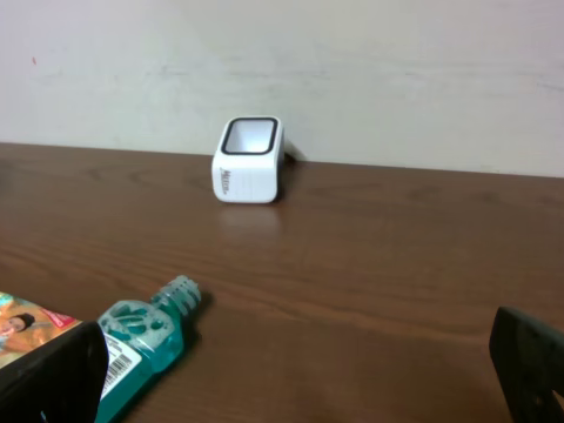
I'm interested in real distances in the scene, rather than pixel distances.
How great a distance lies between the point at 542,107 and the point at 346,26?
0.927ft

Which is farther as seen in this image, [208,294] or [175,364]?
[208,294]

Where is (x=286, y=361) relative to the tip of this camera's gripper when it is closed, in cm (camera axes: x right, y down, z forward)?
(0.2, 8.1, 19.9)

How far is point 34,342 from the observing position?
292 mm

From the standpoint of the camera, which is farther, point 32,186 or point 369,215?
point 32,186

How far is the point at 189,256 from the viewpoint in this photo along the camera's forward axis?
421mm

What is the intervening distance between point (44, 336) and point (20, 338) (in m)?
0.016

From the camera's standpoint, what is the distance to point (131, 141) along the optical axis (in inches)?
28.31

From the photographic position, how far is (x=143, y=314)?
0.295 meters

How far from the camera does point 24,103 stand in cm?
75.1

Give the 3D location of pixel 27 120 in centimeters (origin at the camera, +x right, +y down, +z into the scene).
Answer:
(-51.1, -18.3, 76.9)

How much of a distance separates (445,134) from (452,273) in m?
0.256

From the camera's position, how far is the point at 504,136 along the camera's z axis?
52.4 centimetres

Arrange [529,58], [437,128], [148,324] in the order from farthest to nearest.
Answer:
[437,128]
[529,58]
[148,324]

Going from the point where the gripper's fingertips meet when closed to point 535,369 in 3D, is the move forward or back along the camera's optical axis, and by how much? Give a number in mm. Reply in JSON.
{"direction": "back", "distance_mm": 17}

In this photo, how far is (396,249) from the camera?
40.8 cm

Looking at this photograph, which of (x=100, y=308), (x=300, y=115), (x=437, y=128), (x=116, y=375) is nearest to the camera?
(x=116, y=375)

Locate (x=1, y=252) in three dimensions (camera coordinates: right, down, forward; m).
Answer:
(-0.330, 0.048, 0.451)

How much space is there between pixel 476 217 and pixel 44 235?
0.532 metres

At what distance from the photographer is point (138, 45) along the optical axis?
619 millimetres

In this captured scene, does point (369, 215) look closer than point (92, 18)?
Yes

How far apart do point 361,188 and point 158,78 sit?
1.264ft

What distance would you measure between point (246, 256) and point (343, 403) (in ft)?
0.631

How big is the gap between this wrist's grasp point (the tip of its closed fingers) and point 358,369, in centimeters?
21.4

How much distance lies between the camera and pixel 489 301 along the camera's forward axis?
334 millimetres

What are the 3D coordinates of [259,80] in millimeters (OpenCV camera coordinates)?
(-35, -203, 589)

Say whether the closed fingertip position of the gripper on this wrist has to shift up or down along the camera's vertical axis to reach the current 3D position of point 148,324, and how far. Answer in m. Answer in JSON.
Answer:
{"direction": "down", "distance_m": 0.050}
